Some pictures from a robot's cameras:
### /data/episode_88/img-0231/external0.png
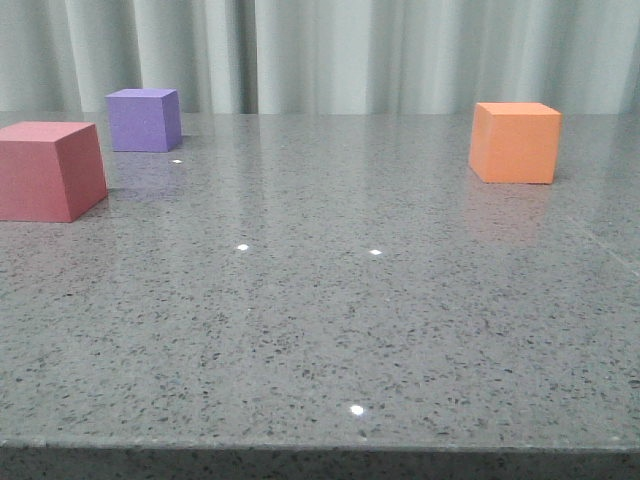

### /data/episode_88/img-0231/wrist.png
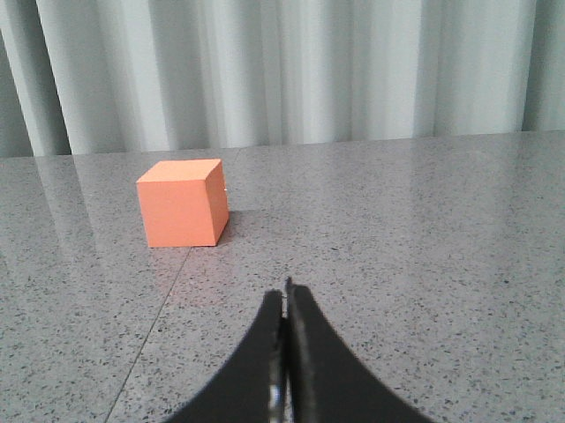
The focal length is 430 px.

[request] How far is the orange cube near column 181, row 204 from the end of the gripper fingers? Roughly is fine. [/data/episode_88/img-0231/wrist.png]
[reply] The gap is 27 centimeters.
